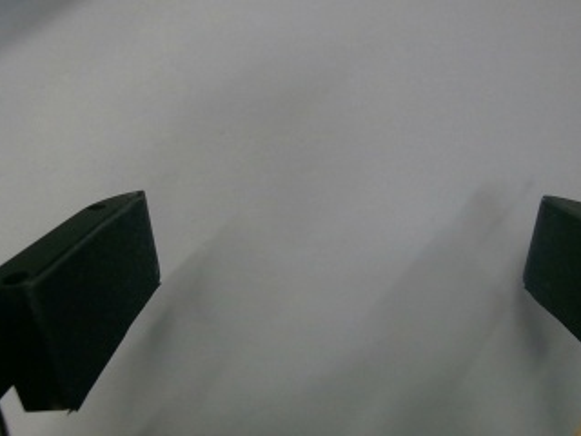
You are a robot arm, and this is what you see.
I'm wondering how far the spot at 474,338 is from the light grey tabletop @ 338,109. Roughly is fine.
8 cm.
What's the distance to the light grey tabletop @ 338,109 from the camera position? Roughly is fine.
13 cm.
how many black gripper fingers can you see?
there are two black gripper fingers.
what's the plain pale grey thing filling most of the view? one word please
surface
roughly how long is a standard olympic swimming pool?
about 50 metres
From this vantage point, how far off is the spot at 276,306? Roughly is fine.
11 cm.
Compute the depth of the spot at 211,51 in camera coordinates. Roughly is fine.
14 cm.
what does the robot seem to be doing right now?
it's holding its gripper open over a mostly empty grey surface, with no clear task going on.
